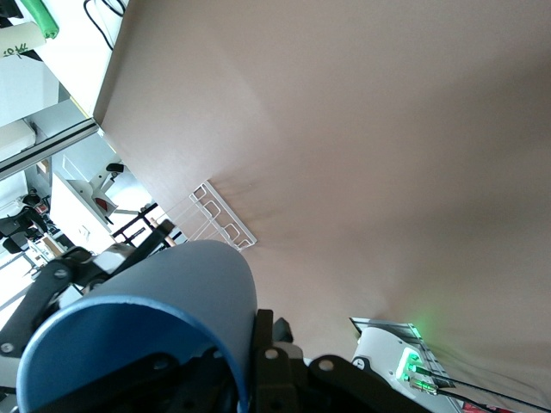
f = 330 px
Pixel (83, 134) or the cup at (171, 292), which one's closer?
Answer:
the cup at (171, 292)
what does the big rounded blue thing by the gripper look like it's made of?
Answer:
it looks like it's made of smooth plastic.
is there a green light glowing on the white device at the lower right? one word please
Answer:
yes
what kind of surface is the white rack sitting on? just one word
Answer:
table
